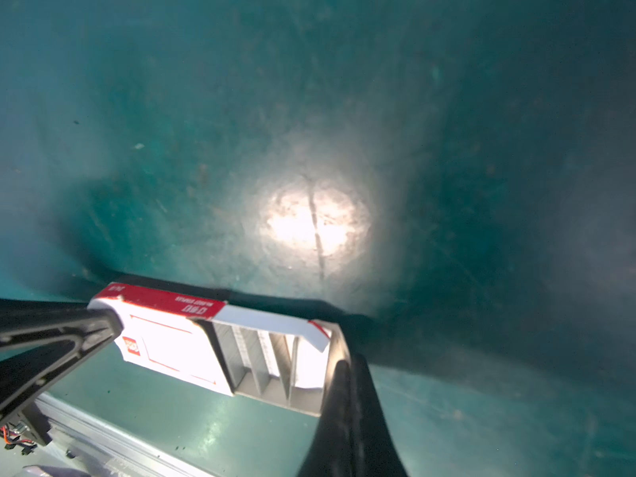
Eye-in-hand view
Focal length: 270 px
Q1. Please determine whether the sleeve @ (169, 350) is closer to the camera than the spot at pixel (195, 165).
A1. no

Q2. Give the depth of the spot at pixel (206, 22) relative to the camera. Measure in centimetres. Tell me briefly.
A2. The spot at pixel (206, 22) appears at a camera distance of 6.8cm.

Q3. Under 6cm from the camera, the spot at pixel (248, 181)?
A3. no

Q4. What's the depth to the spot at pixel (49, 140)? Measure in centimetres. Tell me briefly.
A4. The spot at pixel (49, 140) lies at roughly 11.3cm from the camera.

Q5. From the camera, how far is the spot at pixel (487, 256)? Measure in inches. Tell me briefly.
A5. The estimated depth of the spot at pixel (487, 256) from the camera is 2.6in.

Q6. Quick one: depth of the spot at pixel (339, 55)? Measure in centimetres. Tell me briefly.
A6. The camera is separated from the spot at pixel (339, 55) by 5.9cm.

